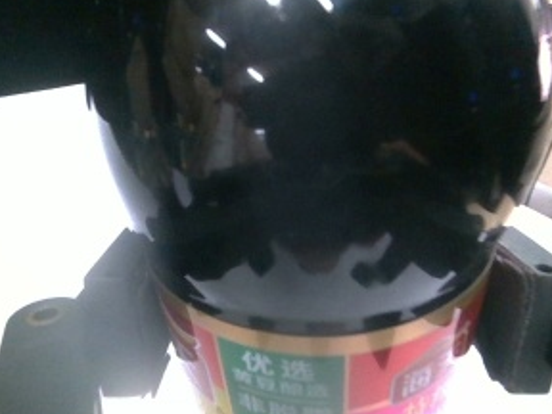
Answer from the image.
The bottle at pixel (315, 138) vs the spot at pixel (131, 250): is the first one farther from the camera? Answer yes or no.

no

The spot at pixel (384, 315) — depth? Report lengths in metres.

0.063 m

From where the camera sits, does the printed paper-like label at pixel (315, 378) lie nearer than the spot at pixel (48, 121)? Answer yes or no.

yes

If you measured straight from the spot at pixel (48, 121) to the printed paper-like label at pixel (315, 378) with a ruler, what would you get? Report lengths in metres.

0.360 m

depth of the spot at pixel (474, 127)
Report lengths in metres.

0.051 m

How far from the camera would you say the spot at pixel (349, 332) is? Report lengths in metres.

0.063 m

